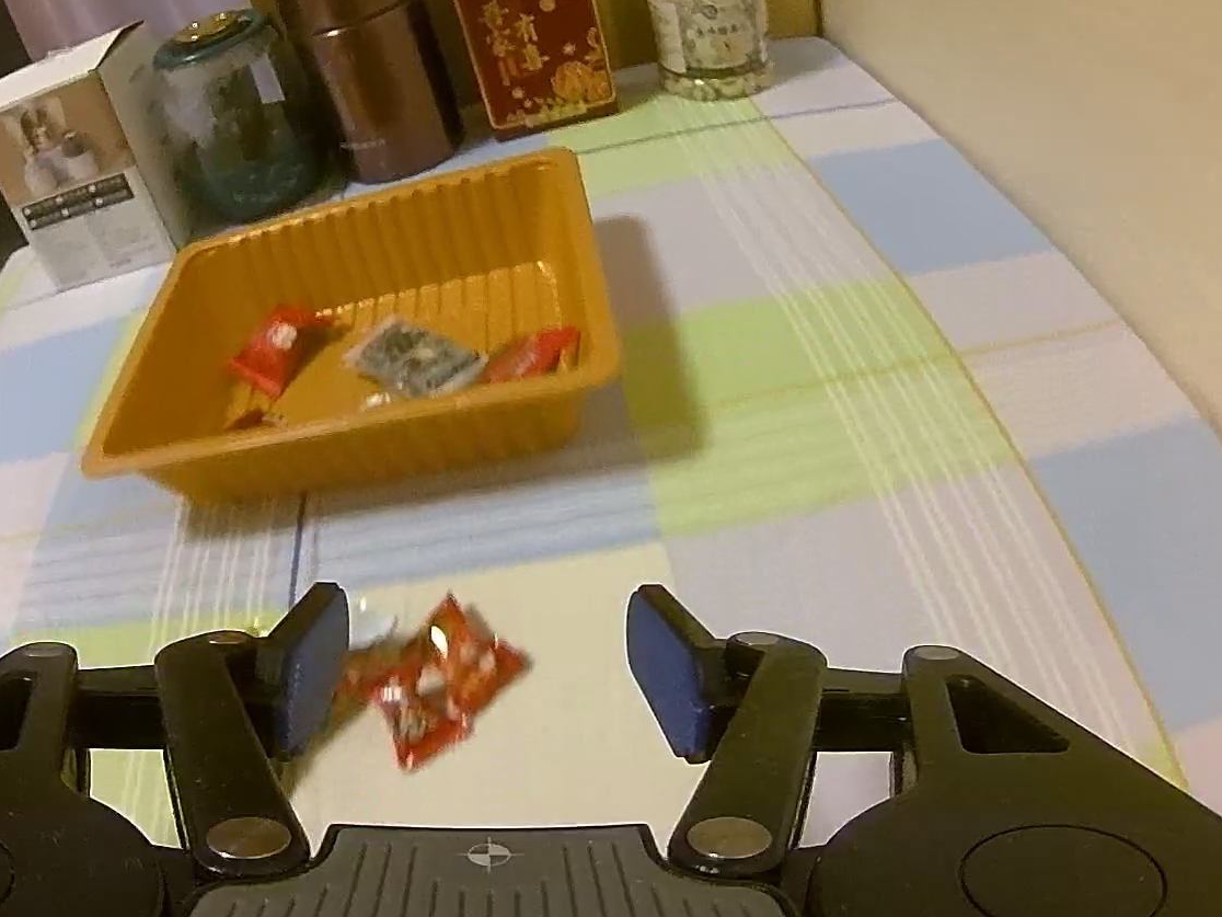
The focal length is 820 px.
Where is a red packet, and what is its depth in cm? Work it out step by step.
Position in the image: (441, 684)
Edges: (399, 656), (473, 720)
Span in the image = √((473 − 399)² + (720 − 656)²) = 98 px
Actual span ≈ 3.9 cm
Distance from the camera = focal length × actual span / span in the image = 820 × 3.9 / 98 = 32.6 cm
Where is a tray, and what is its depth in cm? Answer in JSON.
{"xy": [359, 461], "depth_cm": 39.2}
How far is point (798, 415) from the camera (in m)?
0.376
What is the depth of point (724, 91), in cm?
61.5
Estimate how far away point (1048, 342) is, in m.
0.363
